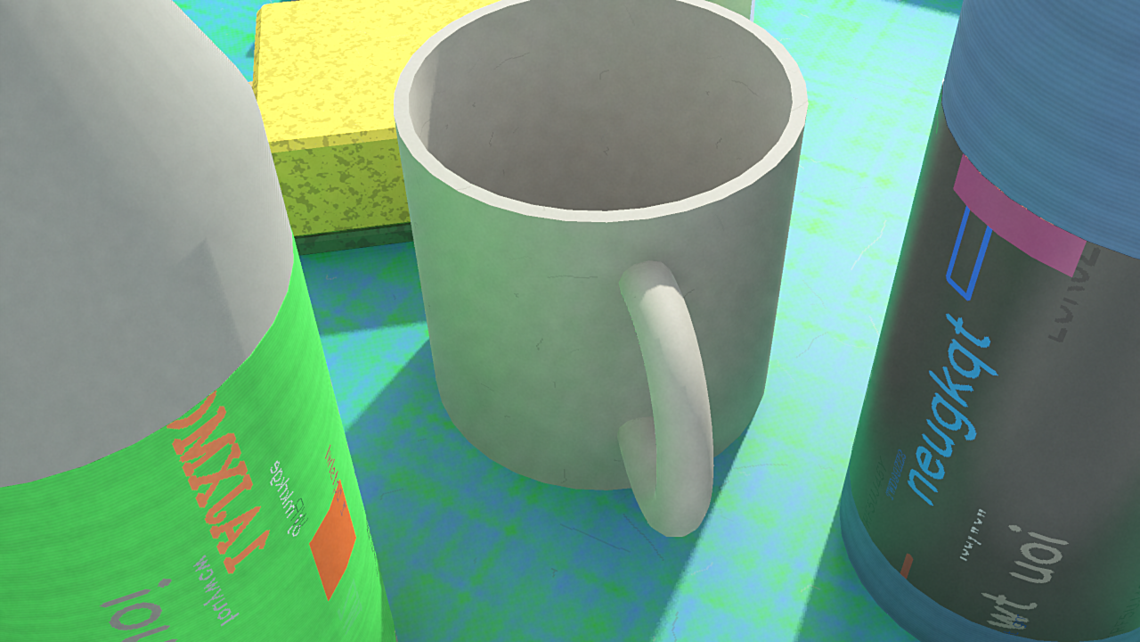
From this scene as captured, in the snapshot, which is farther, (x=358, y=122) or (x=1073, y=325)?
(x=358, y=122)

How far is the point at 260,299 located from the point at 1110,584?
0.496 ft

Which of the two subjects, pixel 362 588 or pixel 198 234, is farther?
pixel 362 588

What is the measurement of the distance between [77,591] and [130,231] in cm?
4.8

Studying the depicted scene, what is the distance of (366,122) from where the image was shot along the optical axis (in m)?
0.290

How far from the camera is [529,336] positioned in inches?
8.73

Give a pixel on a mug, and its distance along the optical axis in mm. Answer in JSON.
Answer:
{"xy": [575, 274], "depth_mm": 207}

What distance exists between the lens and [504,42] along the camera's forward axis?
0.837 ft

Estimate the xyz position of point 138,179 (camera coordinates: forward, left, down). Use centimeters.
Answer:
(11.0, 4.2, -1.4)

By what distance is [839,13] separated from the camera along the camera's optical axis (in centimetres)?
39.3

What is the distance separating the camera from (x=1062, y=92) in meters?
0.142

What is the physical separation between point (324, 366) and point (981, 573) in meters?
0.122

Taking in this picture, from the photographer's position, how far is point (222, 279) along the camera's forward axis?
121 millimetres

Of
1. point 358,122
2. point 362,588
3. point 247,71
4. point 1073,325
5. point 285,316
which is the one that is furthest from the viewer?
point 247,71

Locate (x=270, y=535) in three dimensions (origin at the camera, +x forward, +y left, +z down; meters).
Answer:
(0.146, 0.039, 0.028)

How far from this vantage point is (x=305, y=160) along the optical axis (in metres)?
0.288

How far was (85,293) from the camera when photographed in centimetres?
10.8

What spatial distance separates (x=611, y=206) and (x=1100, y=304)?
158mm
